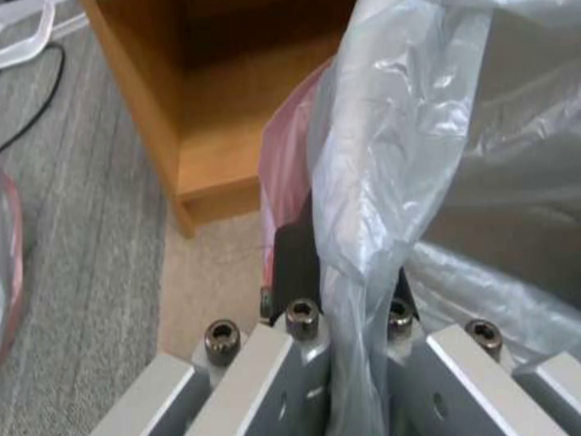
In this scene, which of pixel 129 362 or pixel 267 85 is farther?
pixel 267 85

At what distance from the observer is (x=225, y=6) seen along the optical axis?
0.650m

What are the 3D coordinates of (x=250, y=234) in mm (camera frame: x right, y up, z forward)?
(-54, -17, 532)

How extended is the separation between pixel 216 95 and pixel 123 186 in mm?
183

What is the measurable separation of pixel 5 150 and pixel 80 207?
211 millimetres

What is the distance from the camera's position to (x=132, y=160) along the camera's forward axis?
24.88 inches

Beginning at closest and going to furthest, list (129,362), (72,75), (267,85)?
(129,362), (267,85), (72,75)

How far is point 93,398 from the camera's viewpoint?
46.5cm

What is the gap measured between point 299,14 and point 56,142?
446 millimetres

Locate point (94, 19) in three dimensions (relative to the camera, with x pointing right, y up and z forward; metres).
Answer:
(-0.172, 0.132, 0.344)

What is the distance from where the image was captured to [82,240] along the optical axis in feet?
1.871

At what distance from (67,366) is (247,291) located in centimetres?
23.1

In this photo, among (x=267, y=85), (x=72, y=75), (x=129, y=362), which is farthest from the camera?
(x=72, y=75)

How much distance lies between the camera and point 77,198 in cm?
60.8

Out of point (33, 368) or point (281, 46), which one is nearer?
point (33, 368)

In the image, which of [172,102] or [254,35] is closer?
[172,102]

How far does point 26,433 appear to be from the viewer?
457 mm

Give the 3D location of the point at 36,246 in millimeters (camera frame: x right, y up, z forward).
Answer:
(-372, -31, 577)

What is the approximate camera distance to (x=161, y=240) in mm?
550

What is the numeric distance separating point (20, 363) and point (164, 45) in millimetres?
354

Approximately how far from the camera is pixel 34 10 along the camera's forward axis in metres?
0.858

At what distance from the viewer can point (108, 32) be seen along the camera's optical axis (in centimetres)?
35.7

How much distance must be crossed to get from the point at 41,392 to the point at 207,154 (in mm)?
293
